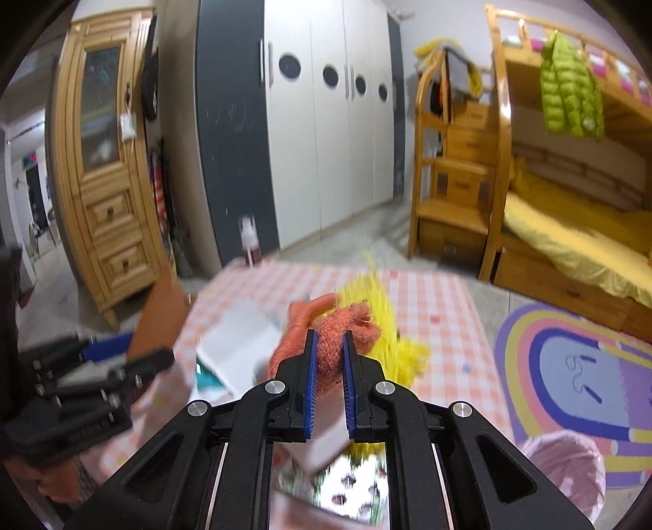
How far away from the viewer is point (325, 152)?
1462 mm

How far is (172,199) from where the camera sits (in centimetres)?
117.4

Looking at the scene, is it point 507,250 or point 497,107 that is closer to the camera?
point 507,250

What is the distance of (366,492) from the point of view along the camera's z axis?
13.2cm

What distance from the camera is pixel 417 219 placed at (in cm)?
128.8

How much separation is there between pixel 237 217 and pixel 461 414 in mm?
1203

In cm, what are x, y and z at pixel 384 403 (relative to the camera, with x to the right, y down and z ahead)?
(1.7, 3.9, 7.0)

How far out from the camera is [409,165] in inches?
94.99

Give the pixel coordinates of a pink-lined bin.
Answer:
(566, 460)

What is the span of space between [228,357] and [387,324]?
170 mm

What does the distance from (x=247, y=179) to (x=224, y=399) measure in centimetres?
109.6

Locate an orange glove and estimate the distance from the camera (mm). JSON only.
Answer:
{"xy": [326, 347], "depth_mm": 119}

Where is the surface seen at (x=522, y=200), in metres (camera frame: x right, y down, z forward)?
(1.248, -0.495, 1.215)

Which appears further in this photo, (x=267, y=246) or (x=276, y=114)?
(x=267, y=246)

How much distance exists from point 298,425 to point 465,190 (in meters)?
1.59

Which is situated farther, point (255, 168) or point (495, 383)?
point (255, 168)

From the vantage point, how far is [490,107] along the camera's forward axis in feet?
4.54

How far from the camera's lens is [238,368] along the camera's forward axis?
0.23 metres

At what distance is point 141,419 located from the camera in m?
0.18
